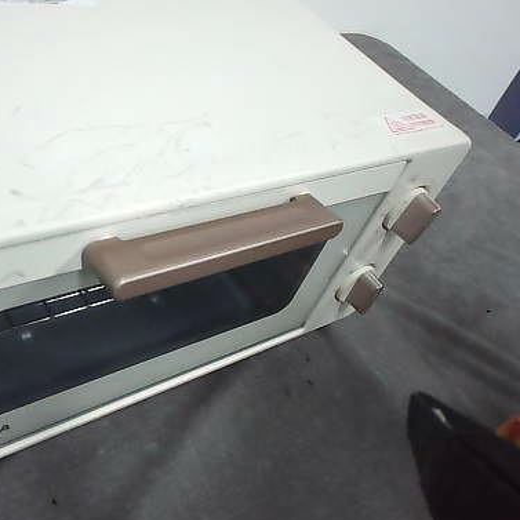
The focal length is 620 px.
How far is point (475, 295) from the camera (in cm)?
64.2
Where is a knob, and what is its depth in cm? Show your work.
Location: (407, 221)
Opposite edges: (396, 233), (431, 198)
Apparent size = √((431 - 396)² + (233 - 198)²) = 49 px
Actual size ≈ 3.2 cm
Distance from the camera = focal length × actual size / apparent size = 620 × 3.2 / 49 = 40.5 cm
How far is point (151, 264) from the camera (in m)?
0.260
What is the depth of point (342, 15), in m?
1.019
